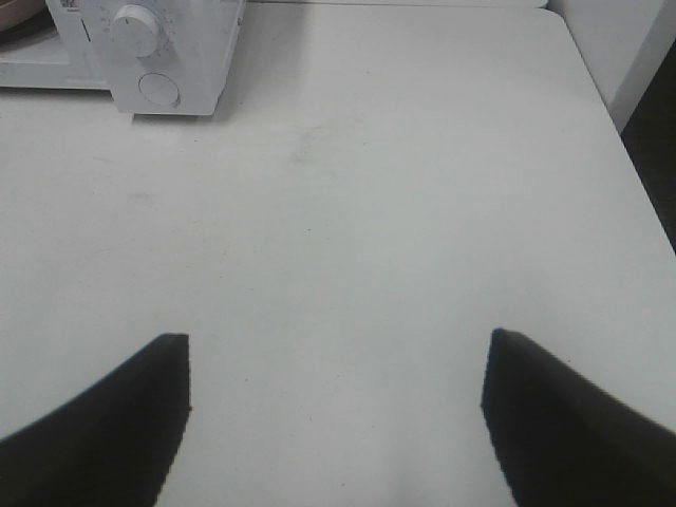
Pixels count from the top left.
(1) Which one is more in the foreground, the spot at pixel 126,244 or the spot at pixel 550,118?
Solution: spot at pixel 126,244
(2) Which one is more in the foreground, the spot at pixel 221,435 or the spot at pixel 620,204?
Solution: spot at pixel 221,435
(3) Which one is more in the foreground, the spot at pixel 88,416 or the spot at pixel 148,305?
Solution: spot at pixel 88,416
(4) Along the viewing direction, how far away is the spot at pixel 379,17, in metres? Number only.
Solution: 0.661
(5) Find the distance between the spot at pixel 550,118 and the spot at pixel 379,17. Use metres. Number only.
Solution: 0.253
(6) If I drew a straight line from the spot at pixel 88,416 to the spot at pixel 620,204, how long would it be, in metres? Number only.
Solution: 0.492
